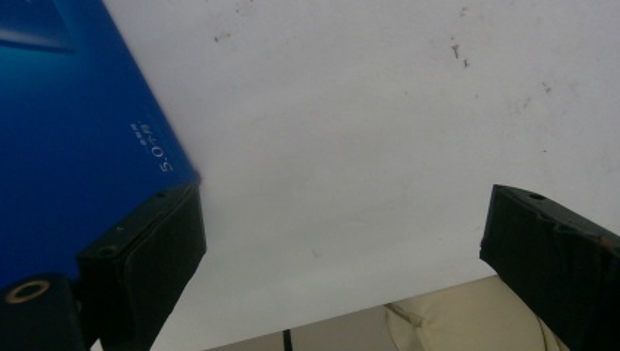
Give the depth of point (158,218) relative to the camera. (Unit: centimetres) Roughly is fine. around 8 centimetres
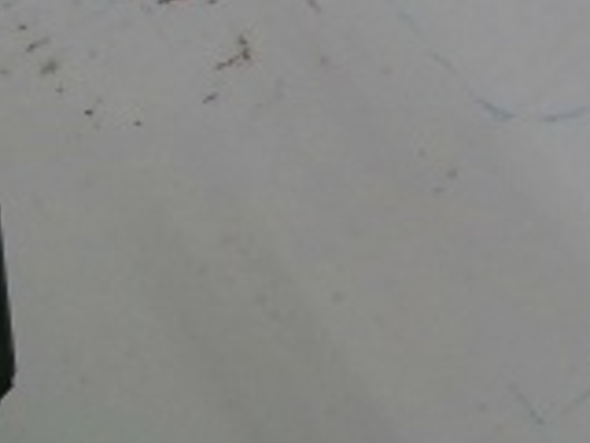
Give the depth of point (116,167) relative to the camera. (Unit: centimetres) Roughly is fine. around 27 centimetres
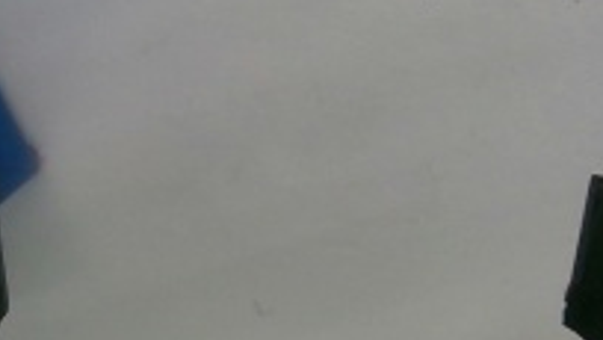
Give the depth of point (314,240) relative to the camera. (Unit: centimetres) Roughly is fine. around 24 centimetres
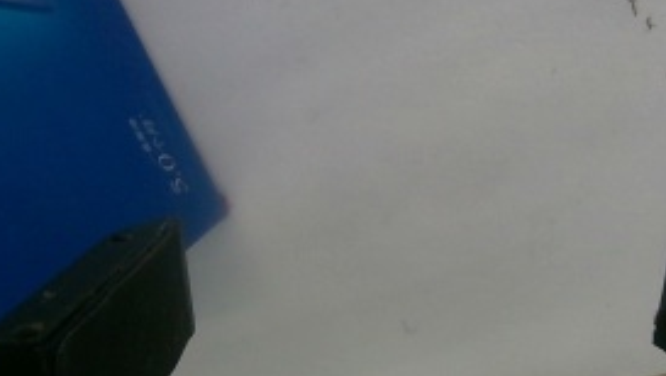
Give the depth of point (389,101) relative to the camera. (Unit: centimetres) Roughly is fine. around 22 centimetres
